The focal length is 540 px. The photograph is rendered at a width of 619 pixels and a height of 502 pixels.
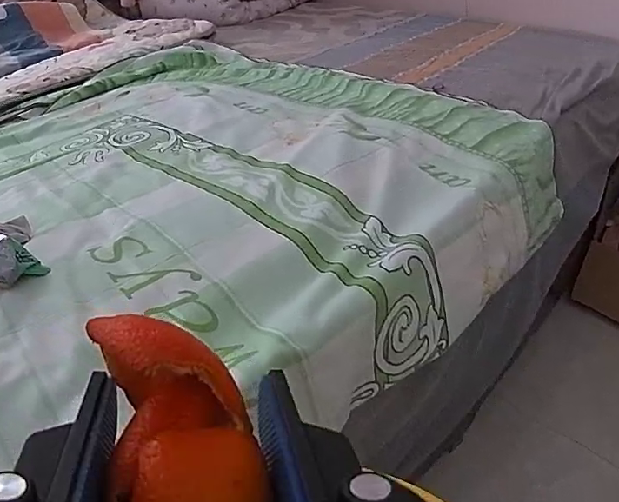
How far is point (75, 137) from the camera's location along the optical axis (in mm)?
800

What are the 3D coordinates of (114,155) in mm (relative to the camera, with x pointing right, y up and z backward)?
(-271, 136, -708)

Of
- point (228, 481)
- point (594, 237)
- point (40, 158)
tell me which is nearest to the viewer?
point (228, 481)

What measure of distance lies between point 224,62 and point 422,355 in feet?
2.863

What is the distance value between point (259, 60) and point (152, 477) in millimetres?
1136

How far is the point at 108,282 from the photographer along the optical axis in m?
0.449

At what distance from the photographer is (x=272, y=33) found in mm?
1428

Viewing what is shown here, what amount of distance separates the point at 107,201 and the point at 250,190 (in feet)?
0.559

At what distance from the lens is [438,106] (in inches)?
29.74

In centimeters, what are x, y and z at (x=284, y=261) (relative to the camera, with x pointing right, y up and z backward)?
(-2.2, -1.0, -47.7)

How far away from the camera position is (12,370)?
1.162ft

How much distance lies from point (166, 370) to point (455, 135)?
2.133 feet

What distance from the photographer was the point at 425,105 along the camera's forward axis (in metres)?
0.765

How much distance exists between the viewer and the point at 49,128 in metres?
0.846

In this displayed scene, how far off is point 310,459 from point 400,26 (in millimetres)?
1474

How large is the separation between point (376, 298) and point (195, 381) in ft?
1.114

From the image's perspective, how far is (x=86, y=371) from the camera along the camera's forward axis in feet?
1.187

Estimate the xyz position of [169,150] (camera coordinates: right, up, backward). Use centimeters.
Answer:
(-18.9, 13.9, -71.0)

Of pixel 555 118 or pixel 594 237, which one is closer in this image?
pixel 555 118

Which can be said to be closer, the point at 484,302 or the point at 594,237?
the point at 484,302

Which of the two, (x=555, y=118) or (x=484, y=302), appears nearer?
(x=484, y=302)

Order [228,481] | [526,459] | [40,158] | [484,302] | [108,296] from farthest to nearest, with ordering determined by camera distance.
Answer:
[526,459]
[40,158]
[484,302]
[108,296]
[228,481]

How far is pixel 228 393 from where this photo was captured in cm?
10.5
